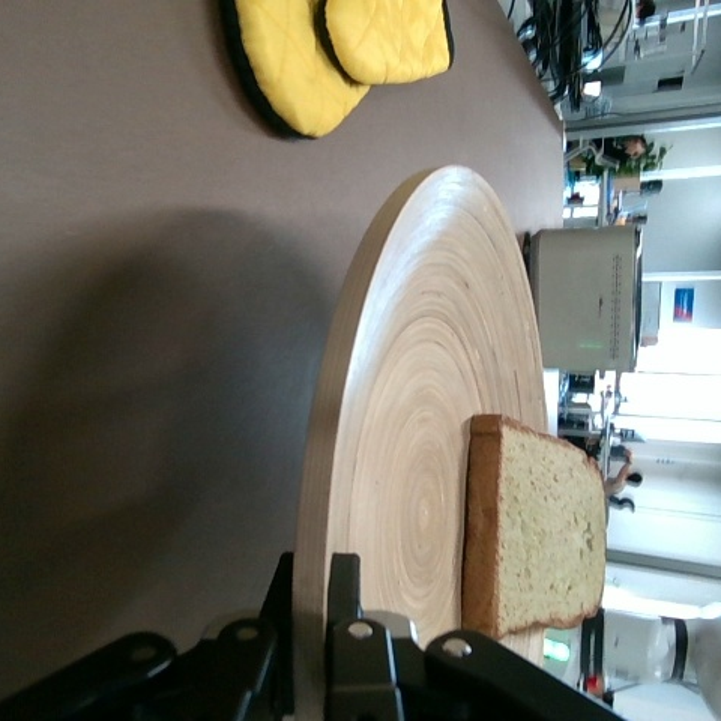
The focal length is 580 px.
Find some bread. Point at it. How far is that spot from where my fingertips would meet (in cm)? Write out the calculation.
Where the fingertips would meet: pixel (319, 587), depth ≈ 16.4 cm
Bread: pixel (539, 526), depth ≈ 33.0 cm
Ahead = object depth - fingertip depth = 33.0 - 16.4 = 16.6 cm
Right of the fingertips ≈ 11.5 cm
Down from the fingertips ≈ 2.9 cm
Distance = √(ahead² + right² + down²) = √(16.6² + 11.5² + 2.9²) = 20.4 cm
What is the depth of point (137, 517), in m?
0.205
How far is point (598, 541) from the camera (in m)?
0.385
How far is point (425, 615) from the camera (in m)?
0.259
